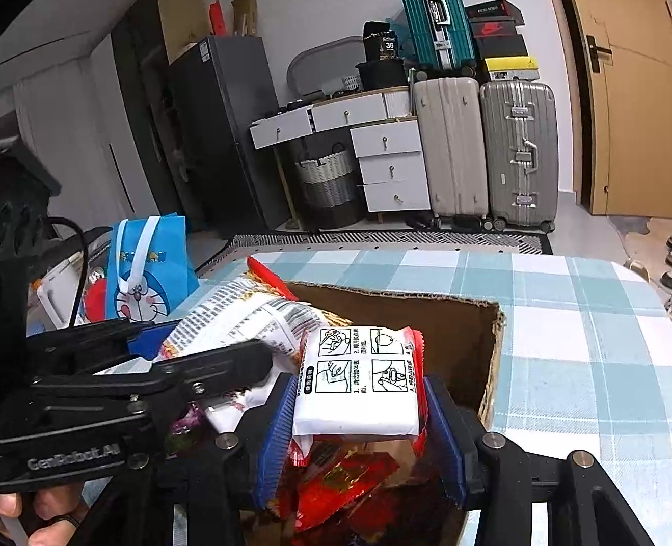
Say whether point (133, 310) is located less than 40 in from the camera that shot this.
Answer: yes
Which is the more faraway one, point (297, 85) or point (271, 455)?
Answer: point (297, 85)
Less than 55 in between the lens and point (285, 220)?
Answer: no
How far off is point (516, 454) from whoever took this picture in inches?
Answer: 2.4
what is distance of point (601, 311) to the camera
Answer in inches.
Answer: 10.6
